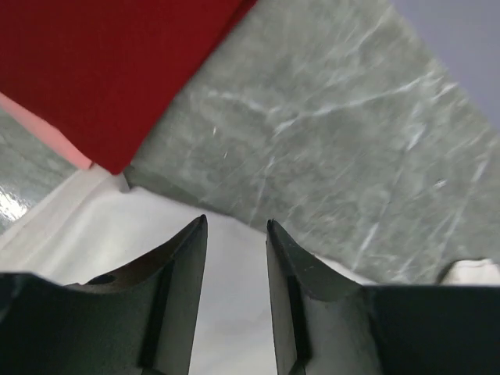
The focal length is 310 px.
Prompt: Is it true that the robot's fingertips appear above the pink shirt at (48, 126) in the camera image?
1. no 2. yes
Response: 1

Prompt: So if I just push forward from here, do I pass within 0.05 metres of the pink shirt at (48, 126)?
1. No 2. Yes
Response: 1

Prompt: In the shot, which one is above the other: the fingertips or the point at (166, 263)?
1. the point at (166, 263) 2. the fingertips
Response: 2

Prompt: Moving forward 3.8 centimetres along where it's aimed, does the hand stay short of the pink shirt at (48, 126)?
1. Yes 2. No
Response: 1

